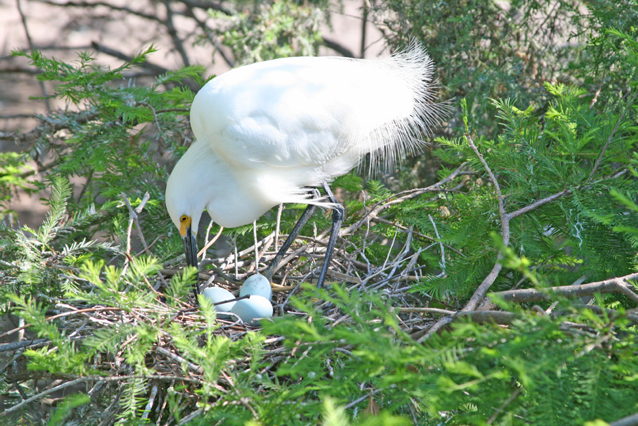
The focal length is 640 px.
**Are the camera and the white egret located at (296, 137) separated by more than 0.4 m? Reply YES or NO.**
YES

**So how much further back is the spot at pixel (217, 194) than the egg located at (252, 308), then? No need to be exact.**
~0.11 m

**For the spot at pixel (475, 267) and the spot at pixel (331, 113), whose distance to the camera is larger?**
the spot at pixel (331, 113)

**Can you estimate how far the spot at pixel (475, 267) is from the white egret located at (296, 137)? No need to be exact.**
~0.22 m

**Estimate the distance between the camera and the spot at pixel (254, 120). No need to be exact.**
~0.63 m

